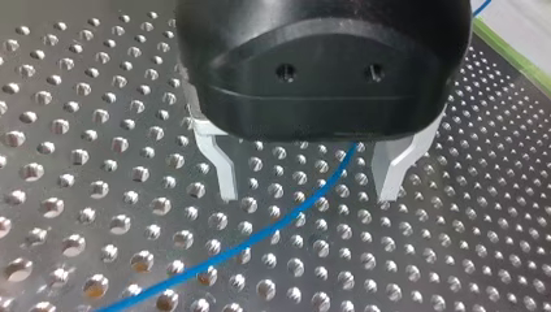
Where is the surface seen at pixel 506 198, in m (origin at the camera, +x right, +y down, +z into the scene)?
(0.171, 0.023, 0.300)

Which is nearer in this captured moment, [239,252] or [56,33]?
[239,252]

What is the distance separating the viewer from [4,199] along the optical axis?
16.3 centimetres

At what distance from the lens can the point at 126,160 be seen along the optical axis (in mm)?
195

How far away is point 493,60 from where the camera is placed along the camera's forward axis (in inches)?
17.57

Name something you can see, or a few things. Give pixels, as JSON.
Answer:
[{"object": "thin blue cable", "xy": [286, 217]}]

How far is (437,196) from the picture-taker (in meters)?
0.270

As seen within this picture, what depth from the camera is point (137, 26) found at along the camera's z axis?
0.256 metres

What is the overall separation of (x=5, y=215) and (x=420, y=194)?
0.230 meters

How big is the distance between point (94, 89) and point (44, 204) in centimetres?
7.4

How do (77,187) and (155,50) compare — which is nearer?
(77,187)

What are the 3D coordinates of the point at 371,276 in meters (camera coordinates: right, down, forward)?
(0.048, 0.057, 0.210)

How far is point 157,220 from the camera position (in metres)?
0.183

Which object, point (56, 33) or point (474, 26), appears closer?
point (56, 33)

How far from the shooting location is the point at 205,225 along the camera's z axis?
0.627 feet

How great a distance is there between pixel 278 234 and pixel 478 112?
25.6cm

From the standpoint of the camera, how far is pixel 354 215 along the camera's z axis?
0.231m

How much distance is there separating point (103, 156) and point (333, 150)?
137 mm
